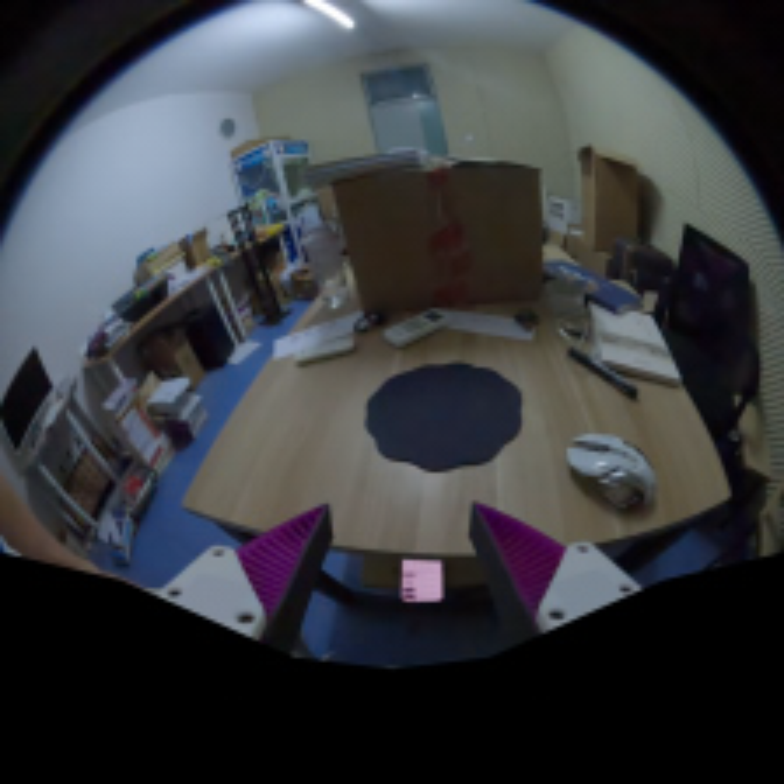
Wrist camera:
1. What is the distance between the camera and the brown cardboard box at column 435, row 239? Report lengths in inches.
Roughly 21.7 inches from the viewpoint.
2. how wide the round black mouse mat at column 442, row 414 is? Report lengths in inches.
Roughly 8.4 inches.
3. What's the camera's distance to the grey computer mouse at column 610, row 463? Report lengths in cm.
Somewhere near 25.6 centimetres.
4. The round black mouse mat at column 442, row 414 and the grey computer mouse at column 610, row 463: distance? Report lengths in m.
I'd say 0.228 metres.
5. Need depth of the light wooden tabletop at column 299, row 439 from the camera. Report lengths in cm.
About 42.1 centimetres from the camera.
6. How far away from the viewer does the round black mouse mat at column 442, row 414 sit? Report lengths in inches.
The round black mouse mat at column 442, row 414 sits about 16.1 inches away.
